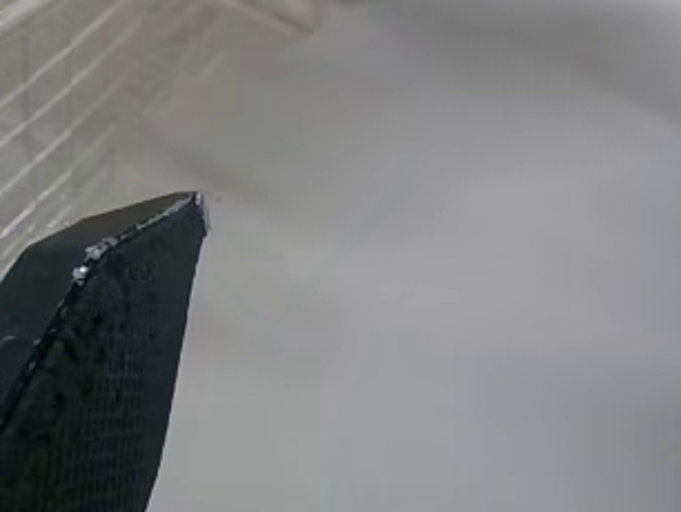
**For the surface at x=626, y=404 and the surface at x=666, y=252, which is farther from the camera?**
The surface at x=666, y=252 is the more distant one.

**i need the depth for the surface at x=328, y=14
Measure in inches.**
Looks like 12.5 inches.

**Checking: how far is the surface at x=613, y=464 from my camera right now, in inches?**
Roughly 9.2 inches from the viewpoint.

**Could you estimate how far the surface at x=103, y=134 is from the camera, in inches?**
Somewhere near 10.5 inches.

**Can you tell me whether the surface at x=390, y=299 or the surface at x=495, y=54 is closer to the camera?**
It looks like the surface at x=390, y=299 is nearer.

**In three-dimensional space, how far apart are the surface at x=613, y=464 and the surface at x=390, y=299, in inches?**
Roughly 2.9 inches in a straight line.

